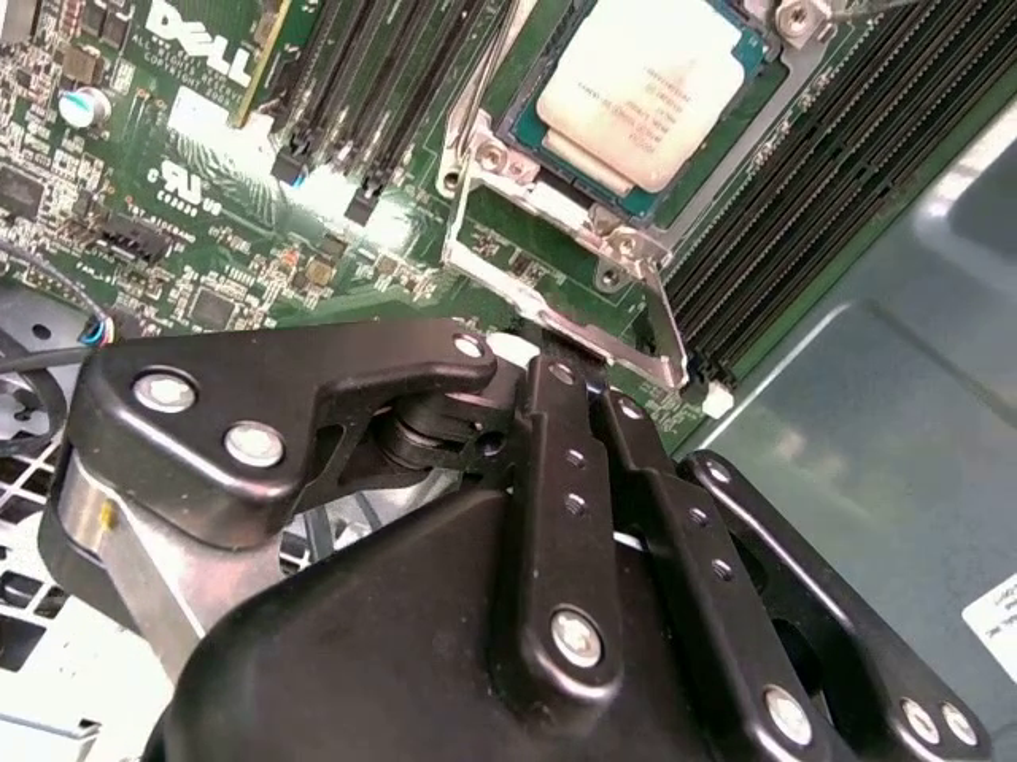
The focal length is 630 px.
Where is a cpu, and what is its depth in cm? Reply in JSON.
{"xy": [652, 88], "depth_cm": 16.0}
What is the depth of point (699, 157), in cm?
17.4
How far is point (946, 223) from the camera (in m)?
0.18
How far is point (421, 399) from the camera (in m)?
0.11
